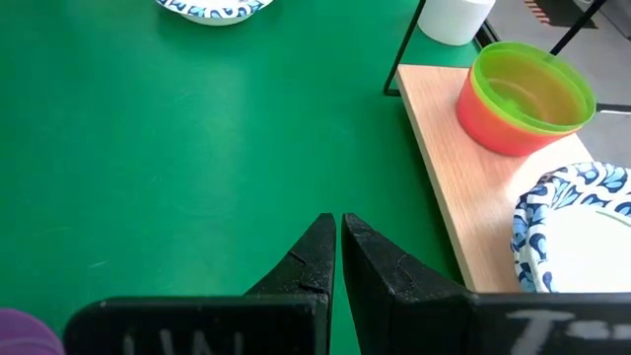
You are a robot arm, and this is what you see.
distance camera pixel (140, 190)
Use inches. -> 11.9
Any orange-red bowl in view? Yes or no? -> yes
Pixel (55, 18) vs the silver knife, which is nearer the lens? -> can't see any silver knife
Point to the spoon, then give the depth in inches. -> no spoon in view
